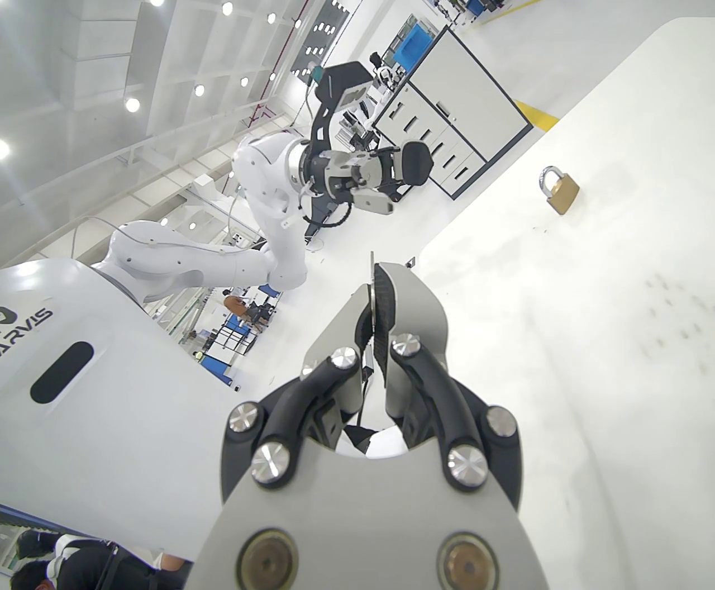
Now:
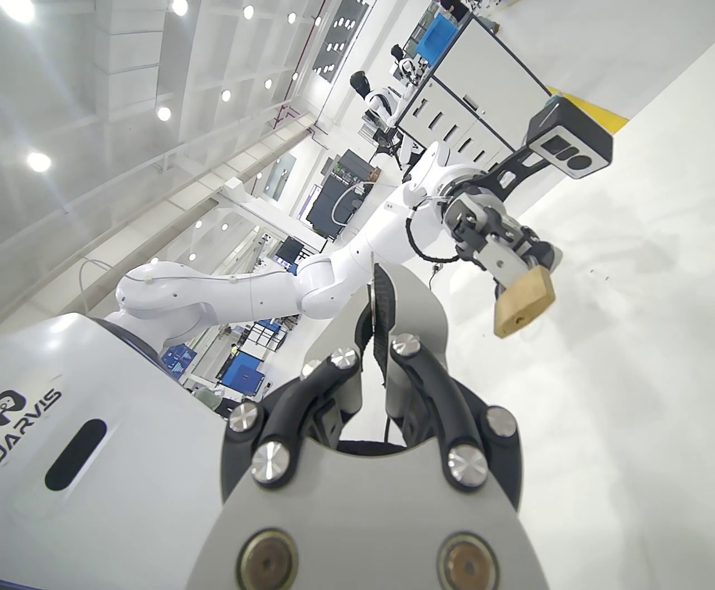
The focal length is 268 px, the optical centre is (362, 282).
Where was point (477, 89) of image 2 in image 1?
[449, 98]
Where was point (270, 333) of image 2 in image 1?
[239, 336]
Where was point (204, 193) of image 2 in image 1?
[171, 189]
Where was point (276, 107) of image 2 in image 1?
[252, 106]
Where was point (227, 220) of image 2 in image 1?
[195, 219]
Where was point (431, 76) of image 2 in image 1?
[407, 81]
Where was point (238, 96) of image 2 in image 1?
[212, 92]
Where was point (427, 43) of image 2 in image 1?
[404, 52]
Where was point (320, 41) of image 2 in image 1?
[300, 43]
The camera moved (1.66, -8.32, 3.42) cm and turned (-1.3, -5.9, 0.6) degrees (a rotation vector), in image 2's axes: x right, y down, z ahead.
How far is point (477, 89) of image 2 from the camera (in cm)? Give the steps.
Match in image 1: (449, 98)
Lens distortion: small
With the camera's turn undone = (449, 98) rotated by (1.3, 5.9, -0.6) degrees = (480, 80)
Disparity in y = 80 - 89 = -9 px, too small to triangulate
Depth by eye ~ 164.3 cm
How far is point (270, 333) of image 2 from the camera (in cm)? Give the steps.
Match in image 1: (239, 336)
Lens distortion: small
With the camera's turn undone = (239, 336) rotated by (1.3, 5.9, -0.6) degrees = (272, 329)
Disparity in y = 329 - 333 = -4 px, too small to triangulate
Depth by eye ~ 505.9 cm
